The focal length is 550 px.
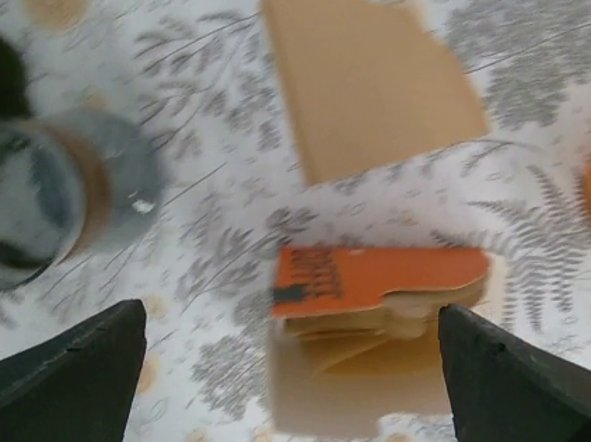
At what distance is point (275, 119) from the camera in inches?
13.30

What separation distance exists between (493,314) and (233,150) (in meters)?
0.198

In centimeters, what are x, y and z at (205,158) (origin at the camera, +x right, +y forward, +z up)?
(-5.6, 34.2, 3.9)

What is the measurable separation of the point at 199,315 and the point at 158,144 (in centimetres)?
11.3

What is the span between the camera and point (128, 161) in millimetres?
341

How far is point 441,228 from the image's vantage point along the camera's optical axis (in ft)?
1.134

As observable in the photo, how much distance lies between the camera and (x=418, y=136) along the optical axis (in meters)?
0.338

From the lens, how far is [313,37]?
0.330 m

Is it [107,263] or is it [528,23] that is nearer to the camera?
[528,23]

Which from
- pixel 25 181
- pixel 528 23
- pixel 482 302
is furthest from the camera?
pixel 482 302

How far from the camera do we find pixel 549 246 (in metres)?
0.346

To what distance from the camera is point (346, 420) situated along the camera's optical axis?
0.783 ft

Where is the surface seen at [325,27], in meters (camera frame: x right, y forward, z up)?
(0.018, 0.329, 0.115)

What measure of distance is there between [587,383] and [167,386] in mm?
319

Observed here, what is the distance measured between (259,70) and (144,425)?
0.817 feet

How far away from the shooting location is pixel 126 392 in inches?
5.26

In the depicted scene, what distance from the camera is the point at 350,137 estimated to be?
338 millimetres

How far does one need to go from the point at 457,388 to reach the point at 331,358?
0.366 feet

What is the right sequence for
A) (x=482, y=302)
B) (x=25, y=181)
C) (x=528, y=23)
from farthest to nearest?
1. (x=482, y=302)
2. (x=528, y=23)
3. (x=25, y=181)

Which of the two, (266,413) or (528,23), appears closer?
(528,23)

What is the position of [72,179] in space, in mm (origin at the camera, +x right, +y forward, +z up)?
(-95, 233, 18)

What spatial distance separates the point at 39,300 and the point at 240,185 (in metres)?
0.154

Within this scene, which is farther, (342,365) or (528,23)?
(528,23)
